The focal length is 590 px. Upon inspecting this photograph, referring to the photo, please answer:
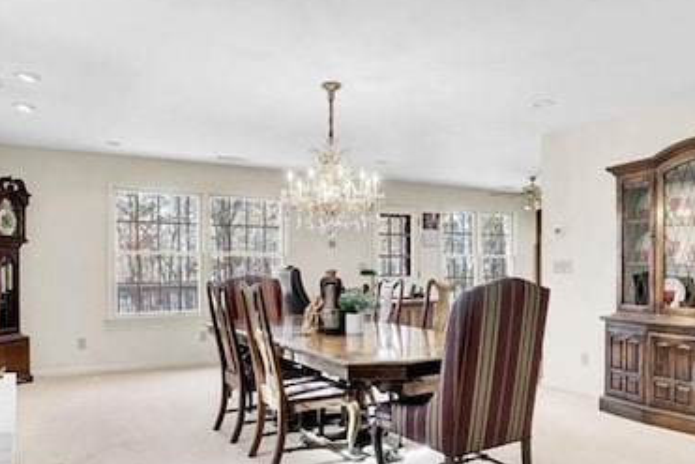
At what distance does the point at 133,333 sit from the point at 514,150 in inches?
191

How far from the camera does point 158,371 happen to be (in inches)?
263

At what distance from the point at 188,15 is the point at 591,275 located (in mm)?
3845

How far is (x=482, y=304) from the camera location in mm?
2517

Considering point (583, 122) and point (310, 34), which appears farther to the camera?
point (583, 122)

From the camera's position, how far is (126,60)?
3.86 metres

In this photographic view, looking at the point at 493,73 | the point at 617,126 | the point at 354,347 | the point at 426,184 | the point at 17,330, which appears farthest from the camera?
the point at 426,184

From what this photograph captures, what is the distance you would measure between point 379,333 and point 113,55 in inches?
94.3

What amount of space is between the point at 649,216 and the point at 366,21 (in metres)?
2.68

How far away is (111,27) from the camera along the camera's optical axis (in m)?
3.33

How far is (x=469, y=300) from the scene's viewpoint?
249cm

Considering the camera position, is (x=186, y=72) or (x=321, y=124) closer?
(x=186, y=72)

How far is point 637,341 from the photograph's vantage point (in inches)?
168

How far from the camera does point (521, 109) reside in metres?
4.90

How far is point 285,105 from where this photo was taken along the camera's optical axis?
15.8 feet

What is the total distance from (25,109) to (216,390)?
2894mm

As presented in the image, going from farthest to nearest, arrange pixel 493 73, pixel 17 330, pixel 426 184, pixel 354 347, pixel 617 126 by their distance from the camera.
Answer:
pixel 426 184 → pixel 17 330 → pixel 617 126 → pixel 493 73 → pixel 354 347

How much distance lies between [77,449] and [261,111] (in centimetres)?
289

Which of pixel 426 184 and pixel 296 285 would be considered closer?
pixel 296 285

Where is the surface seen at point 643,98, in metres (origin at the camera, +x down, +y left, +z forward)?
(-1.01, -2.27, 4.50)

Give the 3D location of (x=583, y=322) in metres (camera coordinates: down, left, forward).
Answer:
(0.82, -2.12, 5.14)

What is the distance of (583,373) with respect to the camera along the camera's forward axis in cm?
510

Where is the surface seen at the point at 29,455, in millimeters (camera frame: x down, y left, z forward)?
(1384, 1955, 3590)
